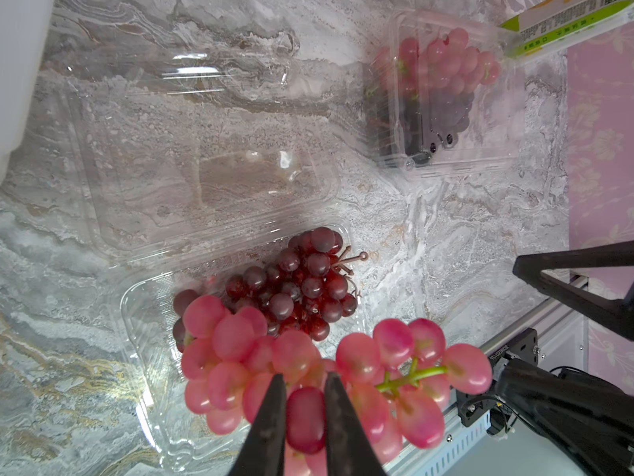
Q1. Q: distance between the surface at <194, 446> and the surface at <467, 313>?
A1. ~37.1 centimeters

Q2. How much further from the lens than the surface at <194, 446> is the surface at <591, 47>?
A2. The surface at <591, 47> is farther by 25.6 centimeters.

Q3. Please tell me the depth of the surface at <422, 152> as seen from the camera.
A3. 26.1 centimeters, roughly.

